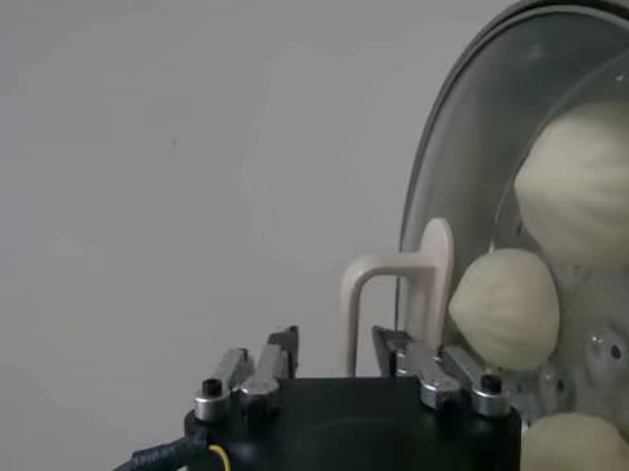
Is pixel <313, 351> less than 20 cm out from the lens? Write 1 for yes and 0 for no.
0
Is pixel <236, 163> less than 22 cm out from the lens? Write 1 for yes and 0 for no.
0
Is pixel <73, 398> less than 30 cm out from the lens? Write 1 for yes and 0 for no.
0
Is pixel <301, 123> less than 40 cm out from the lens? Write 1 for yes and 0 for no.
0
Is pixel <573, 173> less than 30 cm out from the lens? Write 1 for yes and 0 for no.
1
